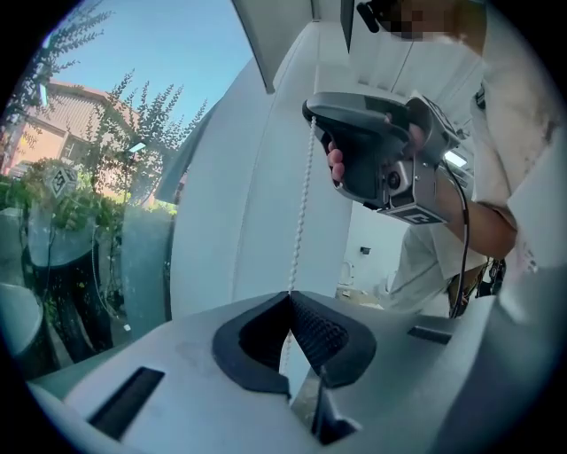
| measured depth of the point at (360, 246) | 233.3 cm |
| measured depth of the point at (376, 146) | 12.1 cm |
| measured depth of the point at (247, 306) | 7.8 cm |
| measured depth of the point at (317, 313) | 7.0 cm |
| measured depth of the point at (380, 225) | 230.9 cm |
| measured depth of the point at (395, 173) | 10.3 cm |
